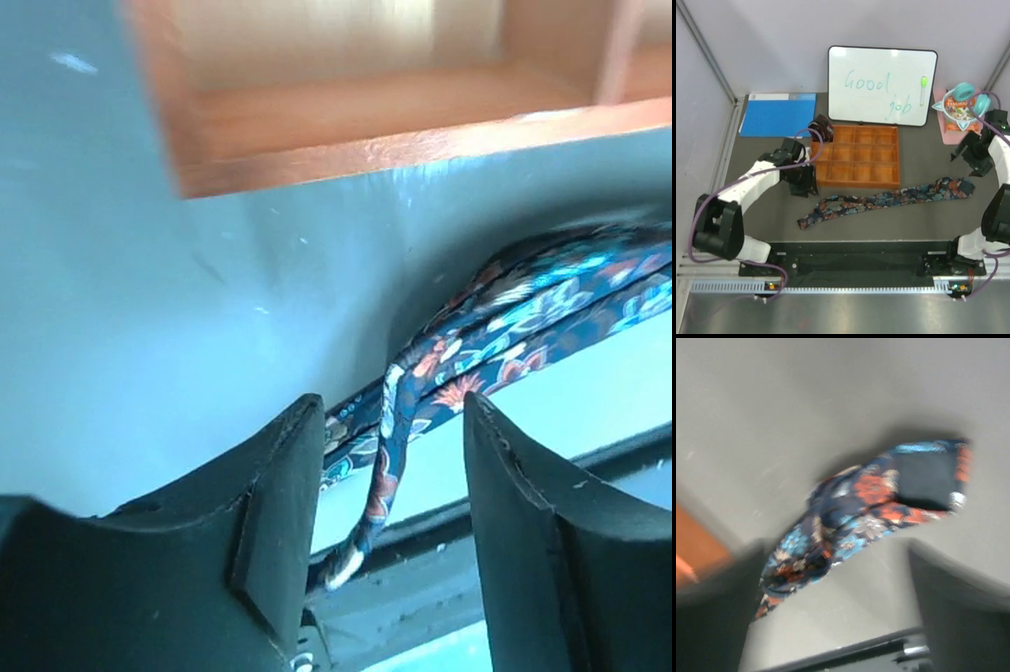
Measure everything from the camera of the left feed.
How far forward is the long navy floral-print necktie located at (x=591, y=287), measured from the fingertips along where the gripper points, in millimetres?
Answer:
about 74 mm
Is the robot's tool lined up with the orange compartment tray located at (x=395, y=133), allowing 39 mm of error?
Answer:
no
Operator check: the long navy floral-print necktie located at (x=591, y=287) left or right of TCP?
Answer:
right
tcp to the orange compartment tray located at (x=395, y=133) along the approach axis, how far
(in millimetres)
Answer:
about 17 mm
